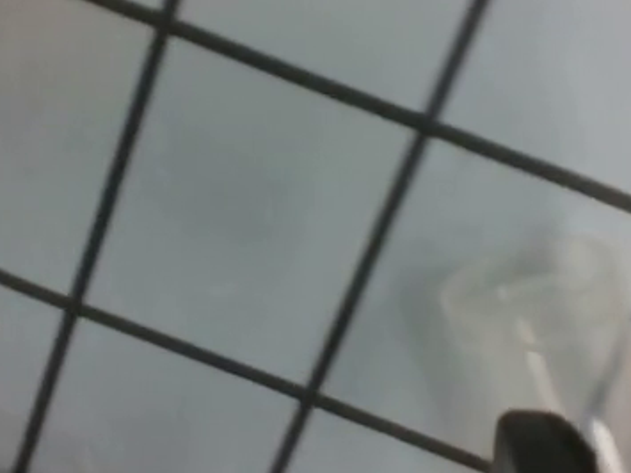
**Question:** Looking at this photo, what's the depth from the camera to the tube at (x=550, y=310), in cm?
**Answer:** Around 15.0 centimeters.

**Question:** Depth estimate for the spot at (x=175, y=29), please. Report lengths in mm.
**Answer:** It's 151 millimeters away.

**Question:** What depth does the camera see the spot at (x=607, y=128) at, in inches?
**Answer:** Approximately 5.9 inches.

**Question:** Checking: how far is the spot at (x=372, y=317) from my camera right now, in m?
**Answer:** About 0.162 meters from the camera.

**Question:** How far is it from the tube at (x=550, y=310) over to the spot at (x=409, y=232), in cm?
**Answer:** About 2.2 centimeters apart.

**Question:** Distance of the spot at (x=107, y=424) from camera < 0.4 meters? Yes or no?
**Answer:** yes

